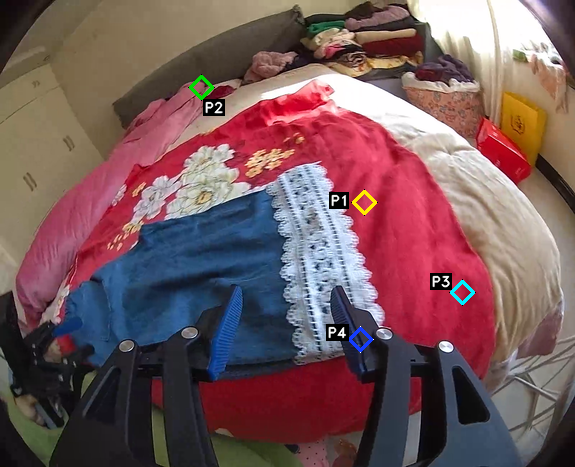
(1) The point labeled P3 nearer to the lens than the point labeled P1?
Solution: yep
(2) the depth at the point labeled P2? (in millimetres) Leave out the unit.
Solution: 1433
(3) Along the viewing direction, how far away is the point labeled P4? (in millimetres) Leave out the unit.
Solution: 74
